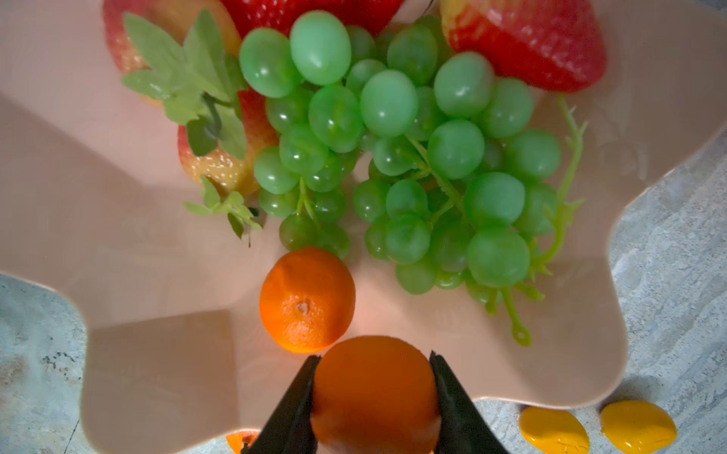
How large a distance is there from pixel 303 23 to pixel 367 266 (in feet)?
0.33

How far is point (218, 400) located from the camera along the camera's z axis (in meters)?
0.11

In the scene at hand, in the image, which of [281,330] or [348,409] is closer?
[348,409]

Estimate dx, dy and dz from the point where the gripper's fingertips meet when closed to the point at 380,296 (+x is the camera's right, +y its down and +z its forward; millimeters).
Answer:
(5, -15, 39)

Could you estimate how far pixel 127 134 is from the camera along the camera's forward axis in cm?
11.2

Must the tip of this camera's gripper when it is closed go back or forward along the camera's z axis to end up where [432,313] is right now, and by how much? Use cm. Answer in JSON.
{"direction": "forward", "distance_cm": 2.5}

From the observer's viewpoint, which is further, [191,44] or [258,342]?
[258,342]

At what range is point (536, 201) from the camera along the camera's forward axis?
0.279ft

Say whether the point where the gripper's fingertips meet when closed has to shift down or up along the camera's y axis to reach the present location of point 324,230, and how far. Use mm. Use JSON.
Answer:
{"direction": "up", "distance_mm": 47}

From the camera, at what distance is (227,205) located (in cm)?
11.6

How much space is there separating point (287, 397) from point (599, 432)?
22.0 centimetres

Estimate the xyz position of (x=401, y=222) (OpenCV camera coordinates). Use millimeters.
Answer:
(10, 0, 94)

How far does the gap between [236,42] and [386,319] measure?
0.12 metres

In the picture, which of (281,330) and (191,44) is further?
(281,330)

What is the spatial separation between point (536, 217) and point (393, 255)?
4.9 cm

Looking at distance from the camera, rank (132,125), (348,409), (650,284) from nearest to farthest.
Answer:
(348,409) → (132,125) → (650,284)

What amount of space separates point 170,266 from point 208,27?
3.70 inches

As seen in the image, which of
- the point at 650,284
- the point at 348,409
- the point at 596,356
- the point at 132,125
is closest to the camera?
the point at 348,409

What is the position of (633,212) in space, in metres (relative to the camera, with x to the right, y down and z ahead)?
(0.150, -0.006, 0.148)

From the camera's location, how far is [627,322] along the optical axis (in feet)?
0.52

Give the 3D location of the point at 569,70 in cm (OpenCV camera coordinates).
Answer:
(6.1, -4.5, 8.0)

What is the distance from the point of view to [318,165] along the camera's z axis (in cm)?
9.9

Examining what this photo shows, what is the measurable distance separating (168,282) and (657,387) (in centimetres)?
29.1

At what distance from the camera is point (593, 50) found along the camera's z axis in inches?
3.06

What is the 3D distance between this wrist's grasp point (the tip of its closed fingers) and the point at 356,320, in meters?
0.04

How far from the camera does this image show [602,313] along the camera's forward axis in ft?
0.30

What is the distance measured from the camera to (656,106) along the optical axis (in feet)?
0.27
